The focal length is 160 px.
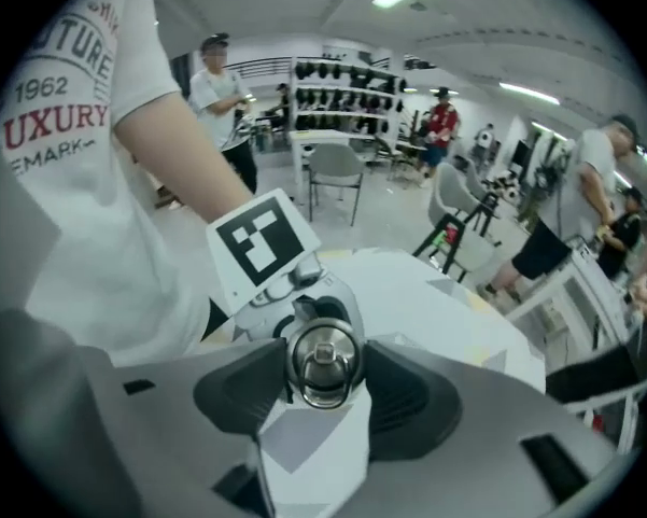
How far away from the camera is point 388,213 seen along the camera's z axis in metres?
1.795

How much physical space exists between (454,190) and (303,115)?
2509 millimetres

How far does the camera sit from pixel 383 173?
2676 millimetres

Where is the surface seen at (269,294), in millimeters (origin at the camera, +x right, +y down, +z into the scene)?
(-48, 31, 137)

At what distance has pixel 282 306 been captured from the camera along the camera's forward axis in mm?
155

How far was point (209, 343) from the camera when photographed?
0.711 feet

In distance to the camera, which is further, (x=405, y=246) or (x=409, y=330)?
(x=405, y=246)

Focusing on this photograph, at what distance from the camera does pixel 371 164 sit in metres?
2.897

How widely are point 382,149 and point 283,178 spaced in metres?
1.785

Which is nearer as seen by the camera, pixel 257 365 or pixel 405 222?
pixel 257 365

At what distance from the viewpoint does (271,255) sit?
0.414ft

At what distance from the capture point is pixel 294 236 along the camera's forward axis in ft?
0.443

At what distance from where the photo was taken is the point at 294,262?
136 millimetres

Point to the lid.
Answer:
(323,355)

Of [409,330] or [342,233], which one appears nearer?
[409,330]

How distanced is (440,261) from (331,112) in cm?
276.7

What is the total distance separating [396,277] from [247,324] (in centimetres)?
27.1

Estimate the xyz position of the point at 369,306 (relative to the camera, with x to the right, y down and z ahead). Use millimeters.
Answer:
(78, 80, 259)
